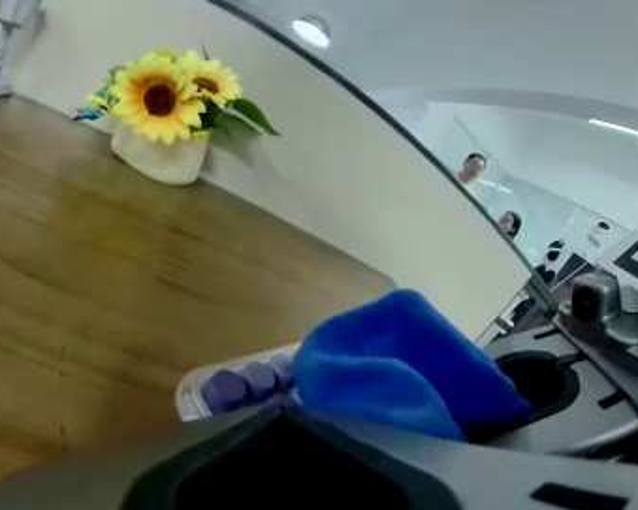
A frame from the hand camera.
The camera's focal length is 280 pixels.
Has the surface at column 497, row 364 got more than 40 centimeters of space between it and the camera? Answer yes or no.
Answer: no
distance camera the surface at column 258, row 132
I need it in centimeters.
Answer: 44.6 centimeters
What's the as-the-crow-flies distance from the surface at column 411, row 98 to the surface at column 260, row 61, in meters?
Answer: 3.506 meters
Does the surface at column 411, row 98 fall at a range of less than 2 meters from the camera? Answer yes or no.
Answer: no
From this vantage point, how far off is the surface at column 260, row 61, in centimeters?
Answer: 39.7 centimeters
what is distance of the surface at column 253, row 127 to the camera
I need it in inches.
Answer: 17.3 inches
